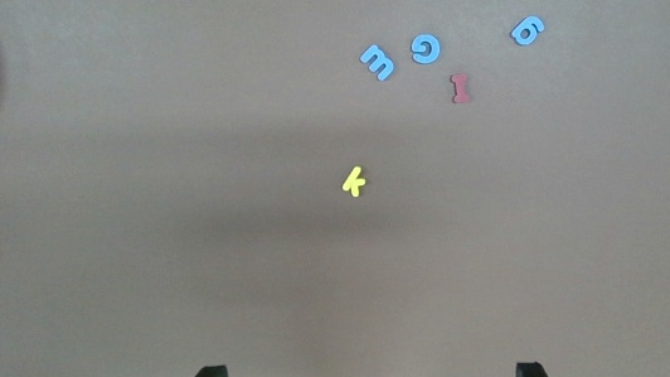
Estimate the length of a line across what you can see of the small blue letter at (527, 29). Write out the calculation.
Actual size ≈ 3.4 cm
Edges: (516, 41), (538, 19)
Size in the image = √((538 − 516)² + (41 − 19)²) = 31 px
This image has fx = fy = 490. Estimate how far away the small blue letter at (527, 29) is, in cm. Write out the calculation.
Distance from the camera = focal length × actual size / size in the image = 490 × 3.4 / 31 = 53.7 cm
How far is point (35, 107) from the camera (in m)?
0.581
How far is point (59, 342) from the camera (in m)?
0.662
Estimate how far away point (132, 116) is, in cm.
57.9
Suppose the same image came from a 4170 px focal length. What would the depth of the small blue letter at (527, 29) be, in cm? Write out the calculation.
Distance from the camera = focal length × actual size / size in the image = 4170 × 3.4 / 31 = 457.4 cm
